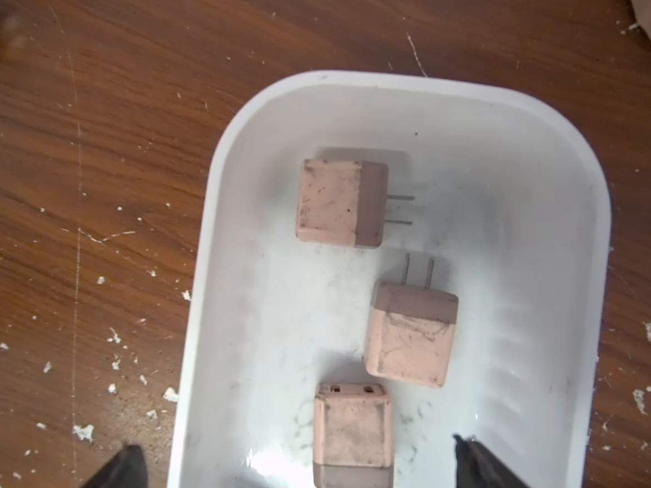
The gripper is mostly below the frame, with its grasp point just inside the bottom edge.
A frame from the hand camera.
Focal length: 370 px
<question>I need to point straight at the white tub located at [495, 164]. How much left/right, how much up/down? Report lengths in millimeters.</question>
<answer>Right: 108mm, up: 40mm.</answer>
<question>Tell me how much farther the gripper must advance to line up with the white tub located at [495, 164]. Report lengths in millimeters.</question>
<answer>136mm.</answer>
